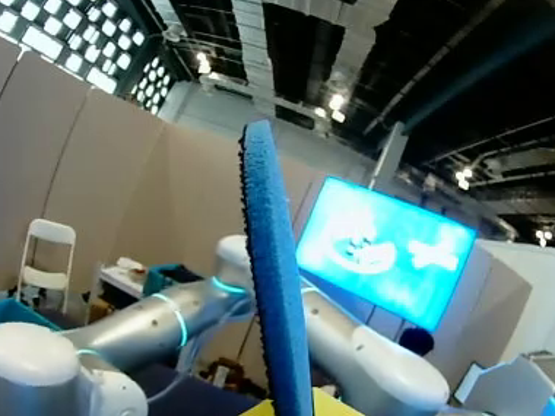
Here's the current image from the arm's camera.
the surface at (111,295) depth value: 1.79 meters.
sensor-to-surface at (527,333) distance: 1.95 meters.
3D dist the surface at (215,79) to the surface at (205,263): 7.08 meters.
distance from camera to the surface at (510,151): 5.39 meters.
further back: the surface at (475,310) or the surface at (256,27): The surface at (256,27).
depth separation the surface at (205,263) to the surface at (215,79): 5.64 meters.
